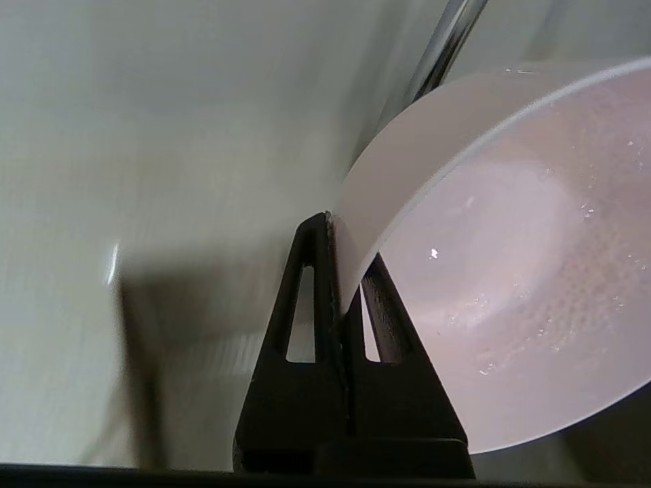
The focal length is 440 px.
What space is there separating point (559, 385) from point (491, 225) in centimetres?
6.2

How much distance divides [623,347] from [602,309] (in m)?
0.014

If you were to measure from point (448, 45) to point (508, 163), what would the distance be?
0.831ft

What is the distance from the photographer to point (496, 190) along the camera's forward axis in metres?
0.165

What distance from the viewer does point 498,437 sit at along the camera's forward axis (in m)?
0.156

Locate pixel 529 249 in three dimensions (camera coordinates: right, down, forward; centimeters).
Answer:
(7.7, 0.2, 17.4)

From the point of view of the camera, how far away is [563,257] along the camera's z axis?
0.173 meters

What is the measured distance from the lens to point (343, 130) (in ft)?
1.689

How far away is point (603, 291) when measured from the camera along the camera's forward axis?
16.8cm

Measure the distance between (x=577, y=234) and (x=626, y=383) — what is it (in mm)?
54

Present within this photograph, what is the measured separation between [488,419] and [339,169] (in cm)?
40.3

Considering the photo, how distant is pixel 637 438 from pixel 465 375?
0.469m

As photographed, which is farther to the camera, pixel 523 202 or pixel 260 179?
pixel 260 179

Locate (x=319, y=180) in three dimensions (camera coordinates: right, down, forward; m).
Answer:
(-0.008, -0.075, 0.523)

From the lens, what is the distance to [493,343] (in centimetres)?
17.4

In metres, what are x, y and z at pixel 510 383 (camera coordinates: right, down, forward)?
(0.067, 0.051, 0.167)

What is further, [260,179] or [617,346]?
[260,179]

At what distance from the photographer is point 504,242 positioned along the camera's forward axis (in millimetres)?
173

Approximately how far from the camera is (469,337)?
176 mm

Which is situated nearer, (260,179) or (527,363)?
(527,363)

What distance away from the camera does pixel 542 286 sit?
0.577 feet
